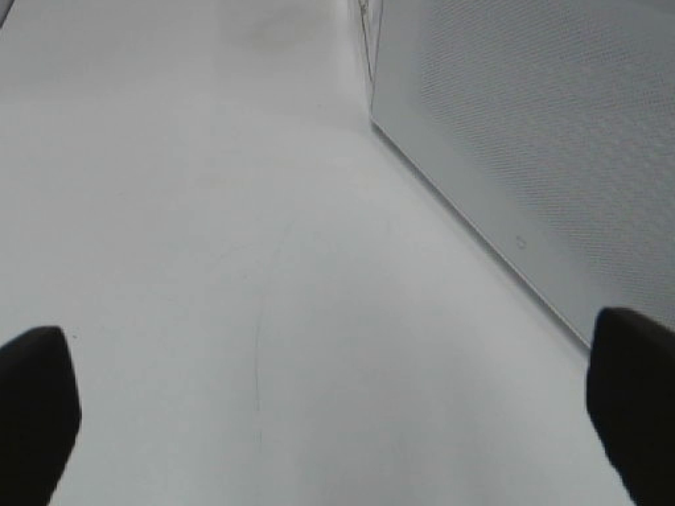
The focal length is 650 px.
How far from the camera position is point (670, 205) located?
1.049 feet

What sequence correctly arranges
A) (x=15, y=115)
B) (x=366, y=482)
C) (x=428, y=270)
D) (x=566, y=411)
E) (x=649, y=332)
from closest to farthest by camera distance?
(x=649, y=332) → (x=366, y=482) → (x=566, y=411) → (x=428, y=270) → (x=15, y=115)

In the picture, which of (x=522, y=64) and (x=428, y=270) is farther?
(x=428, y=270)

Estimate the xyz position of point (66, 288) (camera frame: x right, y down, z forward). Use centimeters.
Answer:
(-18.3, 2.4, 44.4)

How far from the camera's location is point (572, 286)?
0.41 metres

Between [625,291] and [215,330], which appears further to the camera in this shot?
[215,330]

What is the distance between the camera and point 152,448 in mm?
373

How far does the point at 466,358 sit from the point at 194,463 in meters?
0.17

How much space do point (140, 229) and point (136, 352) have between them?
0.11 meters

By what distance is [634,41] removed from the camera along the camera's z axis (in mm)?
302

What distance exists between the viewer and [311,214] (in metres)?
0.49

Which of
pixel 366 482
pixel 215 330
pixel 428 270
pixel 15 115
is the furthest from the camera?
pixel 15 115

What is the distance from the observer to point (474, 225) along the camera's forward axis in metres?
0.48

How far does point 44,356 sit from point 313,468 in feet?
0.92

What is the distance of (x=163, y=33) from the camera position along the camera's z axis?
65.0 cm

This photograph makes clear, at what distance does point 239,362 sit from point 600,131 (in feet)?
0.81

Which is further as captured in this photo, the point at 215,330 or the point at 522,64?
the point at 215,330

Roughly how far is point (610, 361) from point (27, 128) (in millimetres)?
550

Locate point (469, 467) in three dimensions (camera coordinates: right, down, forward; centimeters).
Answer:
(7.4, 11.9, 37.0)

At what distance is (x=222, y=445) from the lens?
1.230 feet

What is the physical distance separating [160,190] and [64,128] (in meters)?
0.12

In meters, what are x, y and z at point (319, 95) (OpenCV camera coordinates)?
(-0.017, -0.143, 0.589)

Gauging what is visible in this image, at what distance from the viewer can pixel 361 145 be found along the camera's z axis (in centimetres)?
54.5
